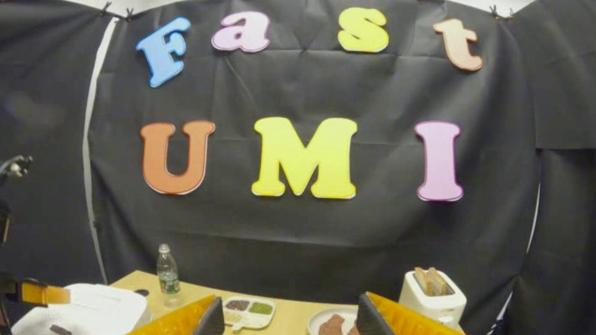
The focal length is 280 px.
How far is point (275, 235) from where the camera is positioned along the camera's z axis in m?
0.91

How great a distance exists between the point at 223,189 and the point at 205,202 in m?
0.09

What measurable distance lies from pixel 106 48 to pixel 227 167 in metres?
0.89

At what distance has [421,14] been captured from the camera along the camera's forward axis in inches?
37.22

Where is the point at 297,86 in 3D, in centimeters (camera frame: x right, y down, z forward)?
(0.0, -34.7, 97.4)

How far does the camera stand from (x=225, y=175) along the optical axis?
95.3 cm

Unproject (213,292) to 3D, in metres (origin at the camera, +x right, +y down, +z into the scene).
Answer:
(-0.286, 0.477, 0.789)

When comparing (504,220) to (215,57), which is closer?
(504,220)

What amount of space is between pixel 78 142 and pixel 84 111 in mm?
148

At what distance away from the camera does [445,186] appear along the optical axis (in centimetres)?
84.8

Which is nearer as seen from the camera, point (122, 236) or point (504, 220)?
point (504, 220)

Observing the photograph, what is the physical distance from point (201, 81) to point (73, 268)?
111.0cm

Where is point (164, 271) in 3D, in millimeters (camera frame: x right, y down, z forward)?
(-387, 335, 654)

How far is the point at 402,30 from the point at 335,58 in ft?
1.17

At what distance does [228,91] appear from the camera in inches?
38.77

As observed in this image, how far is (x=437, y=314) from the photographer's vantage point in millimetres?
458

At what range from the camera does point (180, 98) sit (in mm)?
960

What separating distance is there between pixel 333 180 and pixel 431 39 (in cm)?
82.3

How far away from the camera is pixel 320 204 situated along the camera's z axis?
0.91 meters

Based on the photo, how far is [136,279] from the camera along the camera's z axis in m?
0.80
